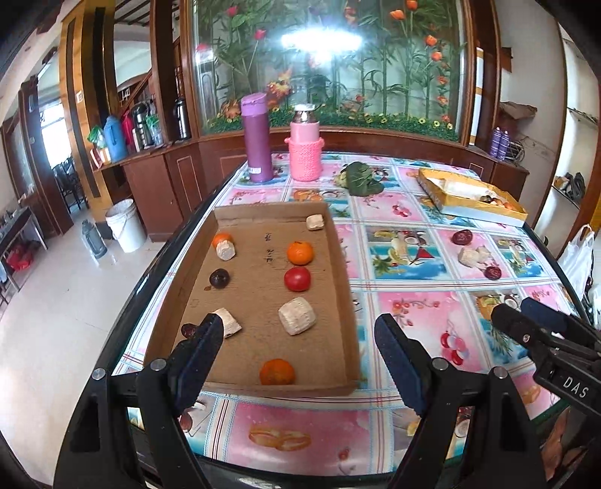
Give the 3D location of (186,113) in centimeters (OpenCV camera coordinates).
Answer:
(-76.4, -94.7, 121.8)

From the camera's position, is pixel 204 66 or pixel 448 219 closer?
pixel 448 219

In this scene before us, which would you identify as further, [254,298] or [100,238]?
[100,238]

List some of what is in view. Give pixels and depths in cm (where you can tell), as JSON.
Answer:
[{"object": "red date", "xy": [187, 330]}, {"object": "cardboard tray", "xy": [259, 342], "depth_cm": 23.1}, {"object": "red tomato", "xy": [297, 278], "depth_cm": 27.0}, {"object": "dark plum", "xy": [219, 278], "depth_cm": 28.1}]

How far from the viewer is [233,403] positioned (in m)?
0.18

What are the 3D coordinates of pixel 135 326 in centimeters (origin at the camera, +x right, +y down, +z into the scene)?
(-22.1, 9.9, 24.2)

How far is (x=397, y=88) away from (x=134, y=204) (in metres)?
2.09

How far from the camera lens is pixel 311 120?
0.46m

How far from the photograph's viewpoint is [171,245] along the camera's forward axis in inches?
14.64

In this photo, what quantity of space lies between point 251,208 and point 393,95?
52.92 inches

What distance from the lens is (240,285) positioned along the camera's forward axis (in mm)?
295

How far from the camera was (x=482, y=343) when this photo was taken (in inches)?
7.95

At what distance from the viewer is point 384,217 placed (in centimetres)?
41.5

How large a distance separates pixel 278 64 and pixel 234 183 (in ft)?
3.47

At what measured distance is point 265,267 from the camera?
1.045 feet

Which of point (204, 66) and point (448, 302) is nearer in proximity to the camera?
point (448, 302)

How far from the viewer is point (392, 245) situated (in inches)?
13.82

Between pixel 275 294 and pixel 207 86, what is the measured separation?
151.0cm
